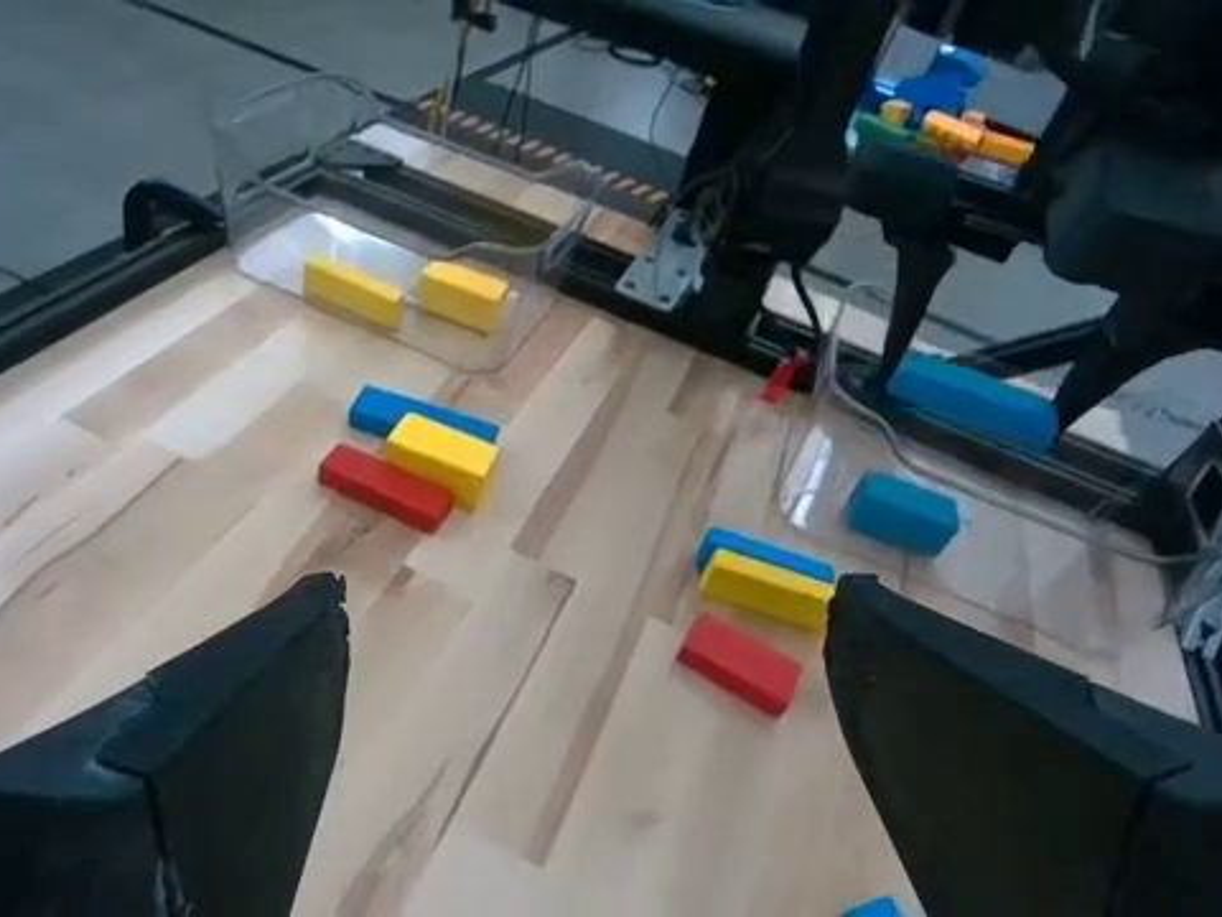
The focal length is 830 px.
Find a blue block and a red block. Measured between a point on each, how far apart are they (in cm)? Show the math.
Blue block: pixel (902, 513), depth ~ 52.6 cm
Red block: pixel (352, 472), depth ~ 47.1 cm
Difference across the image ~ 34.2 cm
Depth difference = 52.6 - 47.1 = 5.5 cm
Total distance = sqrt(difference across the image**2 + depth difference**2) = sqrt(34.2**2 + 5.5**2) = 34.6 cm
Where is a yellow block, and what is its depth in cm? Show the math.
Pixel: (434, 449)
Edges: (393, 432), (488, 480)
Size in pixels = sqrt((488 - 393)**2 + (480 - 432)**2) = 106 px
Physical size ~ 6.3 cm
Depth = focal length * physical size / size in pixels = 830 * 6.3 / 106 = 49.3 cm
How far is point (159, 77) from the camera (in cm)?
291.0
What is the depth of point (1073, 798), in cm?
6.5
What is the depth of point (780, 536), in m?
0.53
